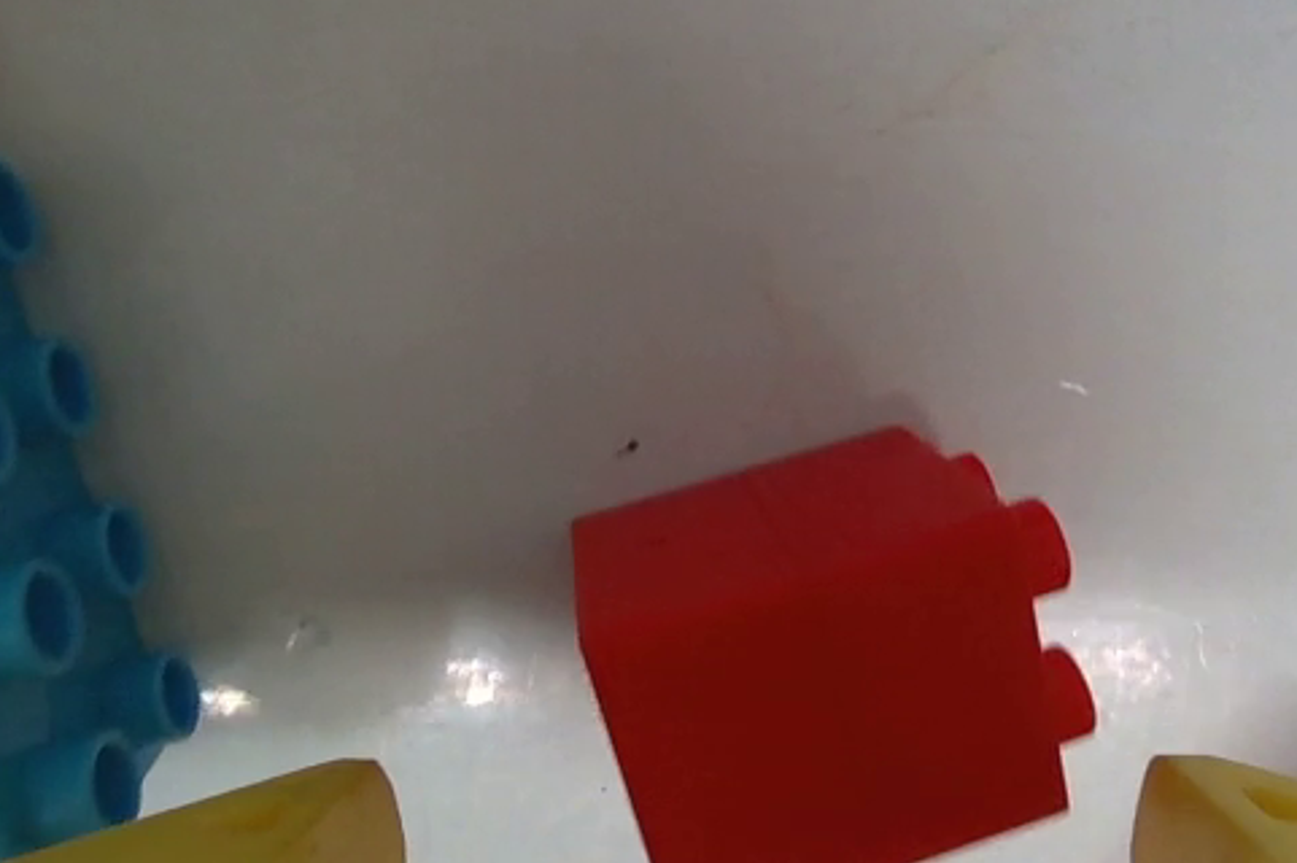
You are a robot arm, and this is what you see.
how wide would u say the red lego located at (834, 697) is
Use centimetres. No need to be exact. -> Roughly 4 cm
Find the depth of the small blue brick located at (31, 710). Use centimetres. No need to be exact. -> Roughly 9 cm
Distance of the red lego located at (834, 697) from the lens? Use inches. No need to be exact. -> Roughly 4 in
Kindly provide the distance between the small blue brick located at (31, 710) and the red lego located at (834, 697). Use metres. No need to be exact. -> Roughly 0.07 m
